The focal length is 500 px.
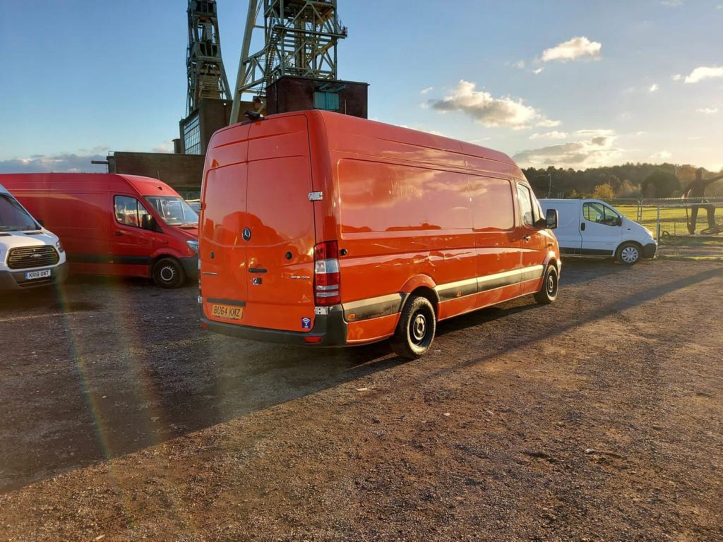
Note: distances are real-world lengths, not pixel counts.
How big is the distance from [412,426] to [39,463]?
8.60 feet

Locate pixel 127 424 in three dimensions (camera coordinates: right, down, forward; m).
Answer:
(-1.87, 1.23, 3.98)

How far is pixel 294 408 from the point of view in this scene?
427 cm

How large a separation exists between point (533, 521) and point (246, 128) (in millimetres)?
4302

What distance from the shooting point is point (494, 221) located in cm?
699

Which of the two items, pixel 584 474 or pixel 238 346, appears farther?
pixel 238 346

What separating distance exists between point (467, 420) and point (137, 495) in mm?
2400

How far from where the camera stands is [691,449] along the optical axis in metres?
3.44

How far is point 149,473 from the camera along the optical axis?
321 cm

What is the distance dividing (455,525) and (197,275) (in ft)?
29.3

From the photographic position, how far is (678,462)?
10.7 feet

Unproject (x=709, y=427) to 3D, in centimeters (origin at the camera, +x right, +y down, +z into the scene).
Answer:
(266, 119, 379)

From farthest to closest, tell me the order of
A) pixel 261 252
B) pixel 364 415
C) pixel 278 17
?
pixel 278 17, pixel 261 252, pixel 364 415

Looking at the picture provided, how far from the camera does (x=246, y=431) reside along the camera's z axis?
3830 millimetres

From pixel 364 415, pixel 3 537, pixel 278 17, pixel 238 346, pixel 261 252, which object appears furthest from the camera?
pixel 278 17

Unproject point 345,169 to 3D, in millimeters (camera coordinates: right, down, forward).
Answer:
(-156, -967, 4727)

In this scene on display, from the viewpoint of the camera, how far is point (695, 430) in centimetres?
375

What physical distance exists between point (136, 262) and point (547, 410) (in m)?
9.39

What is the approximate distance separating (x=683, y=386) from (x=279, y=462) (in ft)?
12.6

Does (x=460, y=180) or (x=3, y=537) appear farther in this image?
(x=460, y=180)

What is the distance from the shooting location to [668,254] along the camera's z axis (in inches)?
648

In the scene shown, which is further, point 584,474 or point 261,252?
point 261,252

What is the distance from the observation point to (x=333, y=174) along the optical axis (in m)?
4.59
